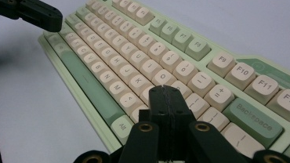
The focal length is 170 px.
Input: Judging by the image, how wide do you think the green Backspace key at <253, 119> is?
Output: 1.8cm
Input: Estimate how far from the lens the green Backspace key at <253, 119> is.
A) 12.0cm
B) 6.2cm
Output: A) 12.0cm
